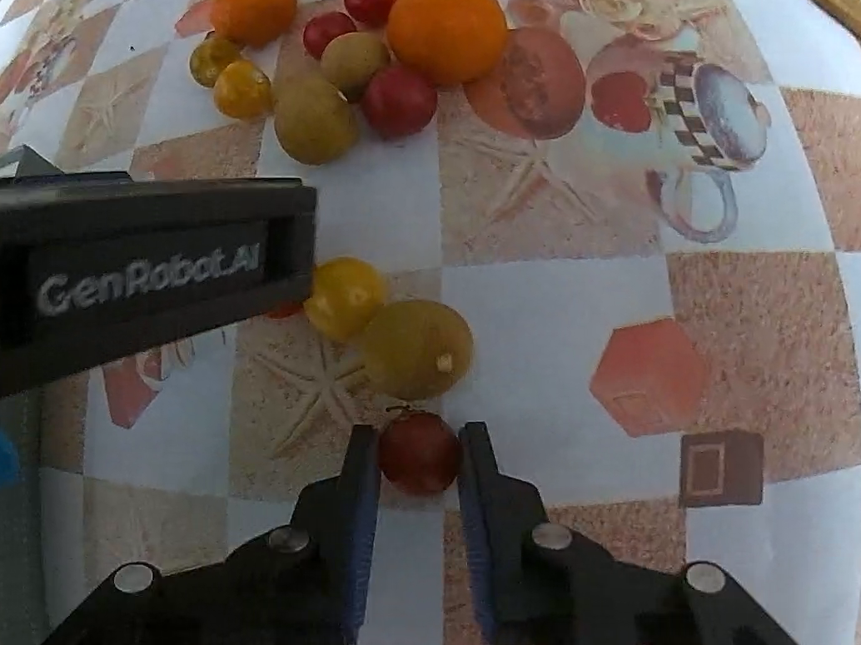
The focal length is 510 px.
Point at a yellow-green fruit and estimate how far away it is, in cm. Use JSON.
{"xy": [419, 349], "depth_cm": 12.0}
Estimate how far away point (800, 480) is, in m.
0.107
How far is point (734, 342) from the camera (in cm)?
12.2
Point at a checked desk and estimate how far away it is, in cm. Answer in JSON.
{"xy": [719, 327], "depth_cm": 12.4}
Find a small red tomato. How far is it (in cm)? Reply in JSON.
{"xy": [419, 455], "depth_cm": 11.7}
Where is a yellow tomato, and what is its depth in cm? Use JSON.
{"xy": [346, 297], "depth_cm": 12.9}
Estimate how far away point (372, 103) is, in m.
0.146
